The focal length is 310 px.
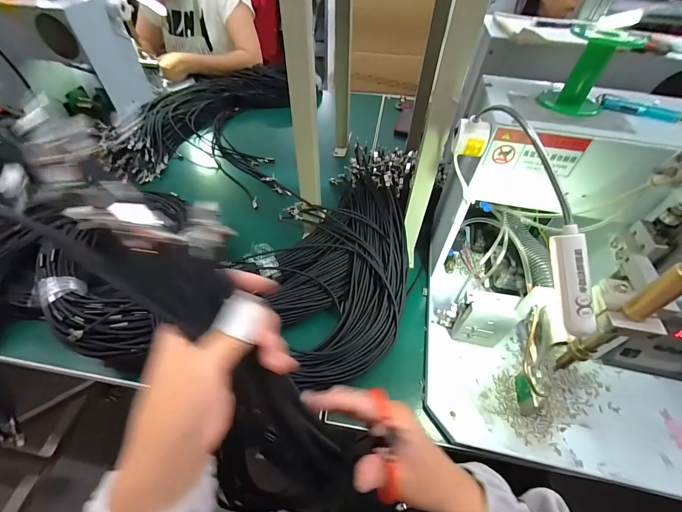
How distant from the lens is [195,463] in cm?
20.0

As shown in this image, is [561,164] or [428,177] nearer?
[561,164]

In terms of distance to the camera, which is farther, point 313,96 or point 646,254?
point 313,96

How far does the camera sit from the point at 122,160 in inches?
29.08

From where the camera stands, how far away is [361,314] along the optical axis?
468mm

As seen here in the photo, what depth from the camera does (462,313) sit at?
42.5 centimetres

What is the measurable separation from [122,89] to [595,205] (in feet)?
3.322

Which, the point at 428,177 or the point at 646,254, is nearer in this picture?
the point at 646,254

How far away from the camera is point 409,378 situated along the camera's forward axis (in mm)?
433

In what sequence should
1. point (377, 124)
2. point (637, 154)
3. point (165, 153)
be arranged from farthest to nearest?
point (377, 124) → point (165, 153) → point (637, 154)

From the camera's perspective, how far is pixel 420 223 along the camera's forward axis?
535 mm

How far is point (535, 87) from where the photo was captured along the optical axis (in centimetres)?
38.7

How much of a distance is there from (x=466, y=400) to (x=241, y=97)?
1.006m

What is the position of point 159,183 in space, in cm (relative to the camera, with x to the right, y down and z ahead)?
(-41.9, -16.6, 71.5)

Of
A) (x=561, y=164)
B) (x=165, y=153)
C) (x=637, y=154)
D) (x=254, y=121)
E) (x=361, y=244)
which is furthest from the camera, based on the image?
(x=254, y=121)

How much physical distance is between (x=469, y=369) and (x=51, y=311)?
0.547m

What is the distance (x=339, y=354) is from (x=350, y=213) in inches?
9.95

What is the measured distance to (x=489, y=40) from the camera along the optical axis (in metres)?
0.540

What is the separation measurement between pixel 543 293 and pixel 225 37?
1.229m

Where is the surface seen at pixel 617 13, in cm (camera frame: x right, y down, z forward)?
(60.8, -53.3, 68.3)

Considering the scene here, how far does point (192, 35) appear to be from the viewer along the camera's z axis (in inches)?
42.61

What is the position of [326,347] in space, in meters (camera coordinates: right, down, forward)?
(-0.020, 0.126, 0.428)

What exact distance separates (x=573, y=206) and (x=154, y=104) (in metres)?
1.002
